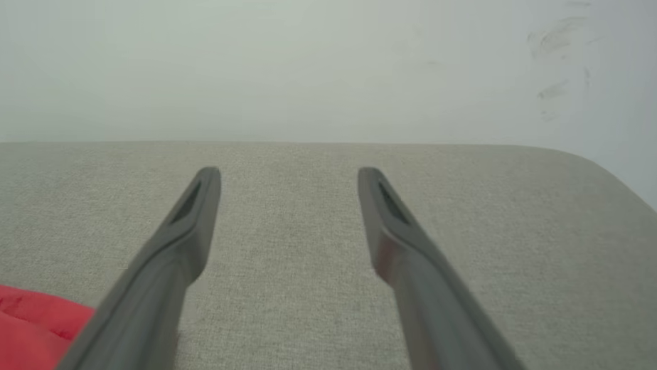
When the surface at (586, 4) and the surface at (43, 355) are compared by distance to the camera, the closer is the surface at (43, 355).
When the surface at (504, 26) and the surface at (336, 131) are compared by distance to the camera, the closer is the surface at (504, 26).
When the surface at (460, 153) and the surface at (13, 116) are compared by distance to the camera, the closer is the surface at (460, 153).
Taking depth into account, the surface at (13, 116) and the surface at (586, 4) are 112.2 centimeters apart.
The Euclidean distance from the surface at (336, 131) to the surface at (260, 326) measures 47.3 centimeters.
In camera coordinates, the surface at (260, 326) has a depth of 26.4 centimeters.
